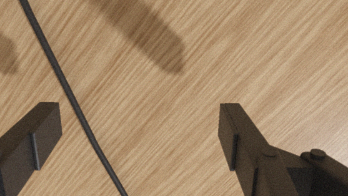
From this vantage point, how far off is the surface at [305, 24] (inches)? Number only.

6.2

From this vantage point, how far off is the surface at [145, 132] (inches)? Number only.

7.0

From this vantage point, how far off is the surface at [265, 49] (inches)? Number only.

6.4

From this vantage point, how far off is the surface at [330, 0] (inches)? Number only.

6.1

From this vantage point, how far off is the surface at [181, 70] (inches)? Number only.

6.5

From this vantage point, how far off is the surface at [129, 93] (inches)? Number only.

6.6

